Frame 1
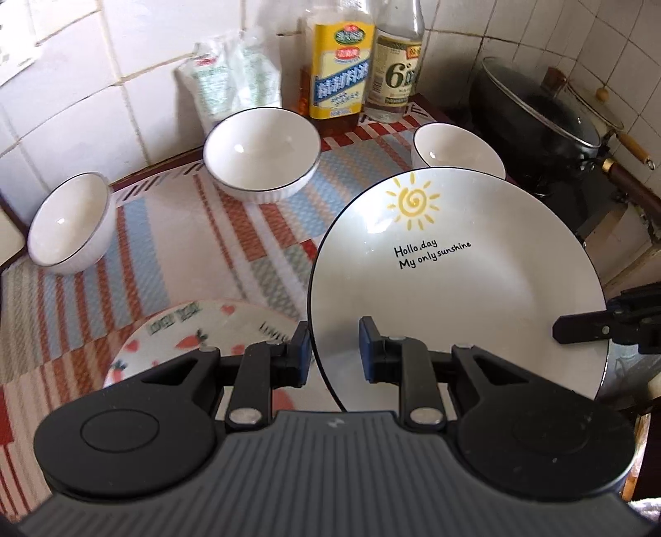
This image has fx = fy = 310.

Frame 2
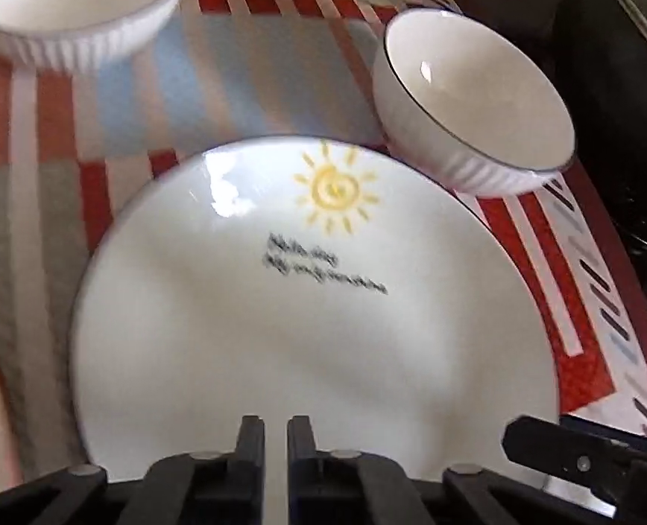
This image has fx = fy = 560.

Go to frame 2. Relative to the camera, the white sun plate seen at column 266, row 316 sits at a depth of 23.0 cm.
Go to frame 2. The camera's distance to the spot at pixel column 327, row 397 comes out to 22.1 cm.
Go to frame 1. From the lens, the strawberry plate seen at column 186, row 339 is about 21.8 cm away.
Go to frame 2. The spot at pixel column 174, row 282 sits 21.2 cm from the camera.
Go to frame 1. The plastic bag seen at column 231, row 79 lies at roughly 29.2 cm from the camera.
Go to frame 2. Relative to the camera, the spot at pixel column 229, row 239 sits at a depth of 23.2 cm.
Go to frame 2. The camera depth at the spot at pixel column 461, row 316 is 25.1 cm.
